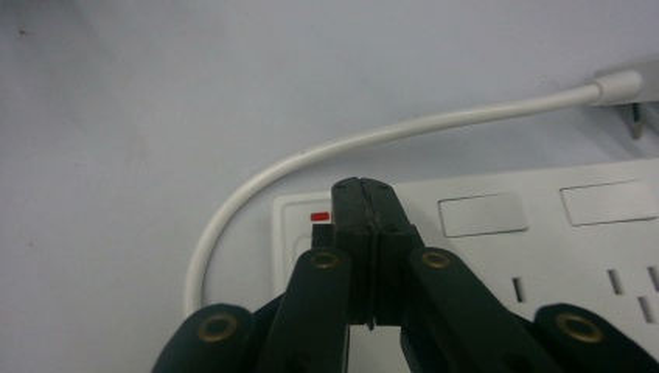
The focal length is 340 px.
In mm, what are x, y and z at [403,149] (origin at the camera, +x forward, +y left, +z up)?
(158, -35, 17)

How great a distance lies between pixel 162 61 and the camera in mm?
185

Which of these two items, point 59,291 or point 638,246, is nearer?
point 638,246

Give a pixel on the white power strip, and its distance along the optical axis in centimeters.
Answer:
(546,250), 11.5 centimeters

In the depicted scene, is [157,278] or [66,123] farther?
[66,123]

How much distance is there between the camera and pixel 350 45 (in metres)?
0.178

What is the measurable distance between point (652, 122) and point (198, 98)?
0.707ft

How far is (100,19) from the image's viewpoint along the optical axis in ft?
0.652

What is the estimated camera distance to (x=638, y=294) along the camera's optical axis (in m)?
0.109

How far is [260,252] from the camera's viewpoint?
0.148 metres

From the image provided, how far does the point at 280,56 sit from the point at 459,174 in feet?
0.359

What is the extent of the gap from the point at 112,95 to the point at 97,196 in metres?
0.057

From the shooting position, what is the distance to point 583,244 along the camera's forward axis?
11.5 centimetres

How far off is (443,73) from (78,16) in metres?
0.215

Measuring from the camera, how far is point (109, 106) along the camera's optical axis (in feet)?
0.586

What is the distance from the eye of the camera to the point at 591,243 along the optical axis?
115mm

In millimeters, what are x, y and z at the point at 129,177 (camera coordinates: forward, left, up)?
(164, 97, 4)

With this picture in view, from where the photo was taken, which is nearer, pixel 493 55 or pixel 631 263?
pixel 631 263
